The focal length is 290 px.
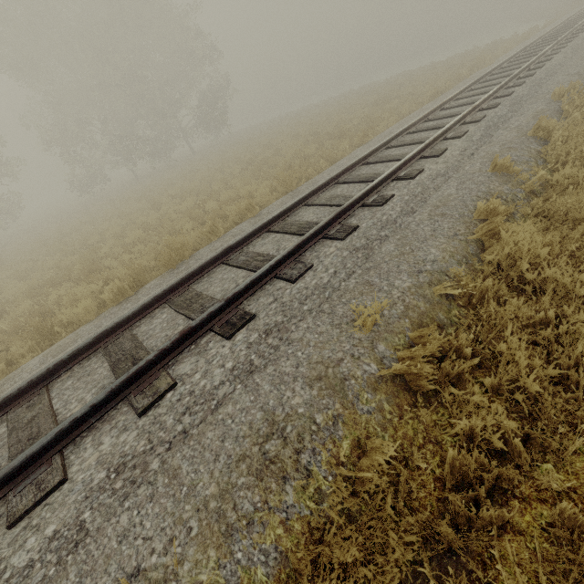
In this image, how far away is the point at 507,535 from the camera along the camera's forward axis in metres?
2.02

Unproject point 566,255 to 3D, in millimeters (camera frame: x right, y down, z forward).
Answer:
(3092, -406, 3293)

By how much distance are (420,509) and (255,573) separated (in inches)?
49.7

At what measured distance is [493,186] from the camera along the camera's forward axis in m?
5.04

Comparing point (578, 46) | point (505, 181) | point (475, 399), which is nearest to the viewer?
point (475, 399)

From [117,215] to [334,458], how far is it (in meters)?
18.9

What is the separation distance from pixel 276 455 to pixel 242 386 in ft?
2.90

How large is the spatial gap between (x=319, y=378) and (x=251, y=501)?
46.3 inches

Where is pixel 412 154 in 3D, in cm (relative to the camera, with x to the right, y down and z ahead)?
(270, -307, 653)

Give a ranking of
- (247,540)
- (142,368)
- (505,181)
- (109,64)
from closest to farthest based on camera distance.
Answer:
1. (247,540)
2. (142,368)
3. (505,181)
4. (109,64)

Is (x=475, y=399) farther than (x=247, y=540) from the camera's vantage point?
Yes

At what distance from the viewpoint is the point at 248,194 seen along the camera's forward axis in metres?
10.9

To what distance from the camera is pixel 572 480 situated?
7.00 feet

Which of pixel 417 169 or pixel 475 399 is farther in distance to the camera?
pixel 417 169

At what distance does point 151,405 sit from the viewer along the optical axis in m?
3.14

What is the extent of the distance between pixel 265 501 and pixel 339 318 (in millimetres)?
1977

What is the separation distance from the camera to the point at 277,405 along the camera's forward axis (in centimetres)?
283

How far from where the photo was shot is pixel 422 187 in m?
5.59

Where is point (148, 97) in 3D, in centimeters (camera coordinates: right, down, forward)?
(-1272, -1724, 2584)

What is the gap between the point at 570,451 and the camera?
213 cm

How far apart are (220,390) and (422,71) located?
3363cm

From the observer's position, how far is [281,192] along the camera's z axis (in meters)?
9.45

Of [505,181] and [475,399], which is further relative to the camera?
[505,181]
